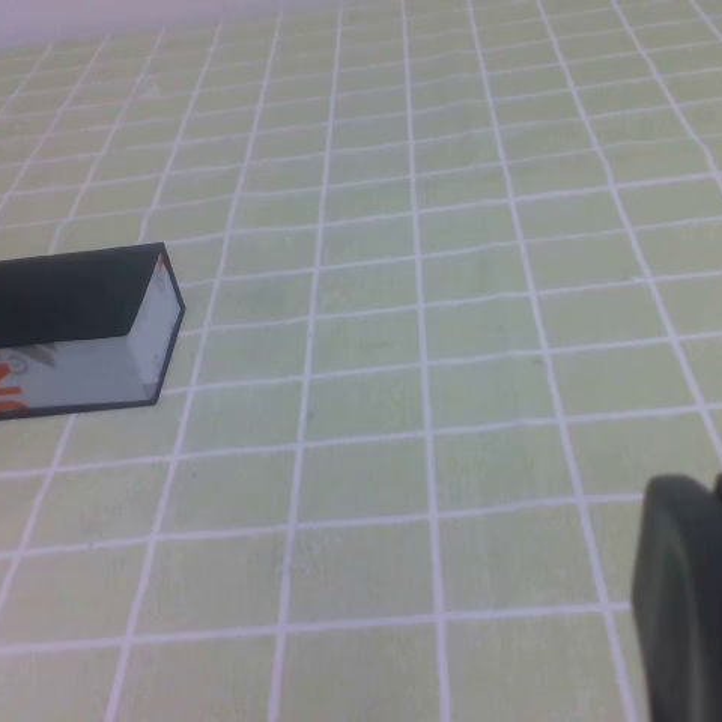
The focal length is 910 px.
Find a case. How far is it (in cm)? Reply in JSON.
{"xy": [29, 339], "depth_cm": 35.5}
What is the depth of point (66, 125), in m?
0.59
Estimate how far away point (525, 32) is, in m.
0.59
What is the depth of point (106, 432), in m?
0.36
